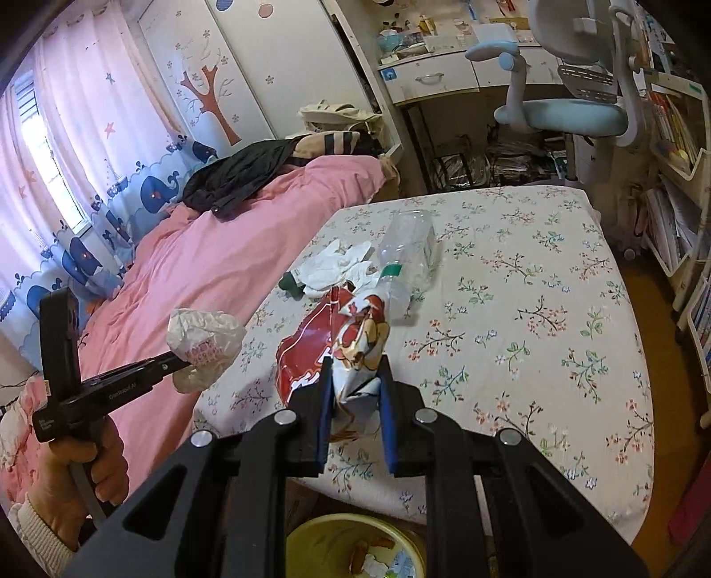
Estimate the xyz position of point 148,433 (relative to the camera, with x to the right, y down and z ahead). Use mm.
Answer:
(-281, 183, 257)

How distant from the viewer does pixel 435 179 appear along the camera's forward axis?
1.376 m

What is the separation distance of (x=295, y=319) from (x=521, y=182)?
56.16 inches

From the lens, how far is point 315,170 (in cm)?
73.1

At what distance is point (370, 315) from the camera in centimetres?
10.8

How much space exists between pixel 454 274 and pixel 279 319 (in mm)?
241

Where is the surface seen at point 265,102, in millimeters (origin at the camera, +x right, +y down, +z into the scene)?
(-482, -1043, 1122)

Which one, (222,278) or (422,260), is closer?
(422,260)

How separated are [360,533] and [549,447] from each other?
0.426 m

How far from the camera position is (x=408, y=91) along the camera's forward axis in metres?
0.930

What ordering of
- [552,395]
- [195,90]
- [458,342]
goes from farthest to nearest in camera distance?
[195,90], [458,342], [552,395]

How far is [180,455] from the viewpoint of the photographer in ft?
0.171

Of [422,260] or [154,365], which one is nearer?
[154,365]

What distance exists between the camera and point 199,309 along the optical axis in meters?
0.392

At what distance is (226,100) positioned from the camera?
3.701ft

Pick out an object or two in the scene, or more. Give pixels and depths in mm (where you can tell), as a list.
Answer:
- tissues (338, 265): 388 mm
- bin (320, 543)
- red snack bag (338, 351): 107 mm
- pink quilt (231, 249): 504 mm
- bottle (409, 249): 302 mm
- plastic bag (205, 346): 210 mm

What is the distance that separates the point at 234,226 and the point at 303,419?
2.199 feet

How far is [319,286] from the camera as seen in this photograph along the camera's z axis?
37.0cm
